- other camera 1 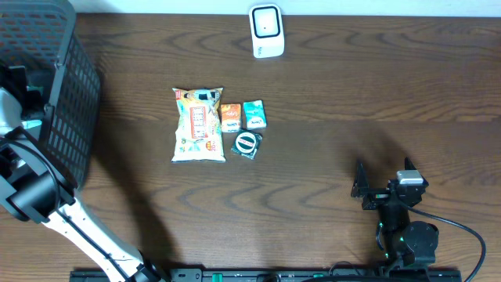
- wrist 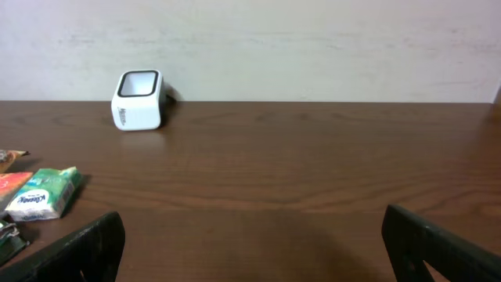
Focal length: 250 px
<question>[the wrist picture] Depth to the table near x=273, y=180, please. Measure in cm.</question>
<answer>36.9</answer>
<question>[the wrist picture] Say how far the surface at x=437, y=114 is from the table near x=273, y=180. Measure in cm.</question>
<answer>43.0</answer>
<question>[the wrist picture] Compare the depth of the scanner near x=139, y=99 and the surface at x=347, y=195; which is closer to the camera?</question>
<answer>surface at x=347, y=195</answer>
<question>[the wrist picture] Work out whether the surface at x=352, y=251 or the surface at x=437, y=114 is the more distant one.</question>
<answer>surface at x=437, y=114</answer>
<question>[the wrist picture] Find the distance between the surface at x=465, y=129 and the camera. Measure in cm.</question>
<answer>49.2</answer>
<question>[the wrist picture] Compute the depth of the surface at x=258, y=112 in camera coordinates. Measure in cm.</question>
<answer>56.7</answer>
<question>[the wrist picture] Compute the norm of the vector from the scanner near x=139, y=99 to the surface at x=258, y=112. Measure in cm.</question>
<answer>24.6</answer>
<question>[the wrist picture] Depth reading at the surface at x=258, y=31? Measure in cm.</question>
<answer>53.2</answer>
